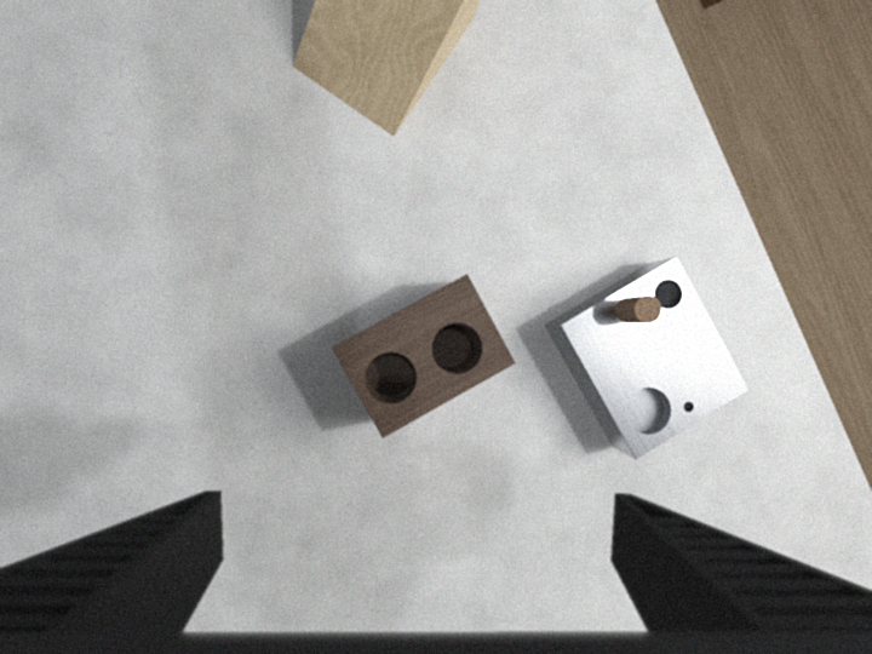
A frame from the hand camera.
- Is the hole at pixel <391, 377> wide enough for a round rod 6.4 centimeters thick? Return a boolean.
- False
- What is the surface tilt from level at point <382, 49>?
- 39 deg.
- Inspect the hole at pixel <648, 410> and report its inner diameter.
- 3.5 centimeters.
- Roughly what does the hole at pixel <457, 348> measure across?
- 3.4 centimeters.
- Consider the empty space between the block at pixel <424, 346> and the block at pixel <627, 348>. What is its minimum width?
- 4.7 centimeters.
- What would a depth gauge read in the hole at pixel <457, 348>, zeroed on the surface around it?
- 5.3 centimeters.
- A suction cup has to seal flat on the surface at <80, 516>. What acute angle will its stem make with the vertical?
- 0 deg.
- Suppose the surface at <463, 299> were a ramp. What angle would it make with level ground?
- 0 deg.
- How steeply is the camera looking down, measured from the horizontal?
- 85 deg.
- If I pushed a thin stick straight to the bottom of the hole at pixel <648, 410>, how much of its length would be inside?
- 1.1 centimeters.
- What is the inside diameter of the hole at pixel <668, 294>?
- 2.3 centimeters.
